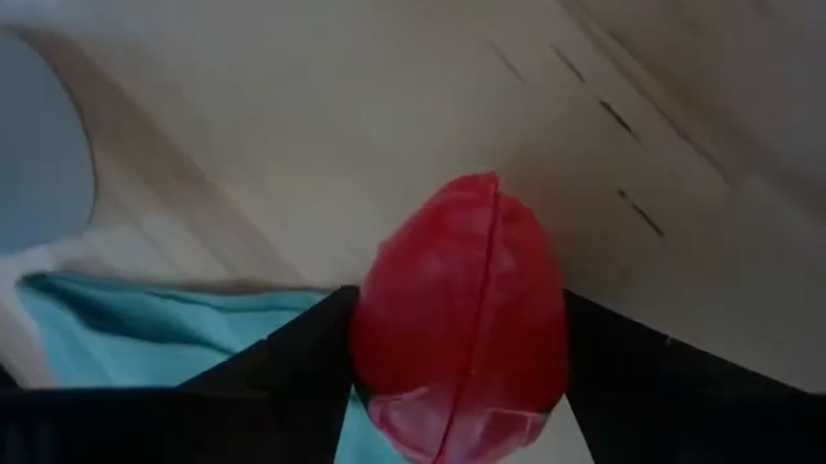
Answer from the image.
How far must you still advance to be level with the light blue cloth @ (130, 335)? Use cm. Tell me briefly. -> 5.2 centimeters or so.
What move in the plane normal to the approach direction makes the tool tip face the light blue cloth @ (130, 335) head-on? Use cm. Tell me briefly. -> That's 13.0 centimeters left and 4.3 centimeters down.
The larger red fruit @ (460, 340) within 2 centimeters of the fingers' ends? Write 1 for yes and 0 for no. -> 0
